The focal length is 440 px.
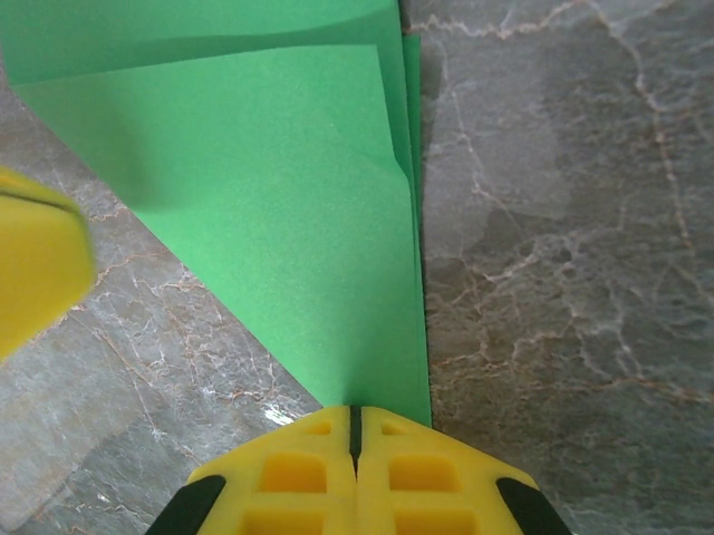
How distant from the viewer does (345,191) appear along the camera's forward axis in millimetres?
74

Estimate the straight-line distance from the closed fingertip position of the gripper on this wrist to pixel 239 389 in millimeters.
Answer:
37

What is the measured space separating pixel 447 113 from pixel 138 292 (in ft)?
0.320

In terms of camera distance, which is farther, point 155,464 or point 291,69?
point 155,464

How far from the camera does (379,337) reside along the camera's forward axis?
8.1 centimetres

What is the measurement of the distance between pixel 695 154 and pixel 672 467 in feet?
0.151

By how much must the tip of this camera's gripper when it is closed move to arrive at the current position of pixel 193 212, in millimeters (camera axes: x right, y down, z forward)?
(-37, -46, 1)

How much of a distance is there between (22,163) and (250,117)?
96 mm

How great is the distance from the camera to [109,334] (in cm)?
13.6

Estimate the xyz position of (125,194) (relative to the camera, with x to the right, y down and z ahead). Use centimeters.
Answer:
(-5.7, -1.7, 10.5)

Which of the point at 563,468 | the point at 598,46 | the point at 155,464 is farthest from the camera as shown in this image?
the point at 155,464

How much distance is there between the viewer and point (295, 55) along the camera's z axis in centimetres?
7.0

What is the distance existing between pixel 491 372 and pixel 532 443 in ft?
0.047

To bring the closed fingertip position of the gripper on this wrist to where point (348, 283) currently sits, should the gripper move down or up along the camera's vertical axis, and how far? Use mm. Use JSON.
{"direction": "up", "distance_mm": 32}

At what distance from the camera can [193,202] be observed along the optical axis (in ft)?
0.305

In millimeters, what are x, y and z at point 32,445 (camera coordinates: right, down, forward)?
(-156, 86, 206)

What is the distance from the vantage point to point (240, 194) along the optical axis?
0.085 metres

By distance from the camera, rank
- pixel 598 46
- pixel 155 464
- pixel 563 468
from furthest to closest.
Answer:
pixel 155 464
pixel 563 468
pixel 598 46

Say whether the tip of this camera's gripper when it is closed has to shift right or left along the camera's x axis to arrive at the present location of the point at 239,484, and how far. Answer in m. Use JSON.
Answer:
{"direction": "left", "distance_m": 0.018}

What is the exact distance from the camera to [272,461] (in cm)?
7.0

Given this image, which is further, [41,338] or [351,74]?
[41,338]

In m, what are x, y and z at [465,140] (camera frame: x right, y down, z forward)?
(0.015, -0.018, 0.065)

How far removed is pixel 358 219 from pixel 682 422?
5.7 cm

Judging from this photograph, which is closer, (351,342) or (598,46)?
(598,46)

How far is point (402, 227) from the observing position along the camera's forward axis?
0.072 m

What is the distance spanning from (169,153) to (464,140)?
0.062m

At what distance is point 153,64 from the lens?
3.39 inches
